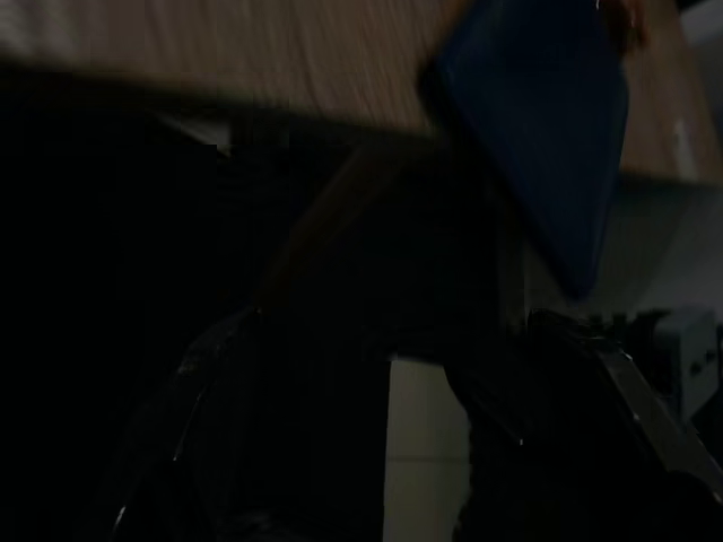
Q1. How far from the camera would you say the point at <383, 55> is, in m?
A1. ~0.125 m

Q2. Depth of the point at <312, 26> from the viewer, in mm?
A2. ~117 mm

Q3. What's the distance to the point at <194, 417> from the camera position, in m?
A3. ~0.071 m

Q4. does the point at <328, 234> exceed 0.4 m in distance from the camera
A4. yes

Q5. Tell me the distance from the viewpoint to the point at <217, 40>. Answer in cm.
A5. ~10.0 cm

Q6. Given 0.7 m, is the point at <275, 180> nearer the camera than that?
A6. no

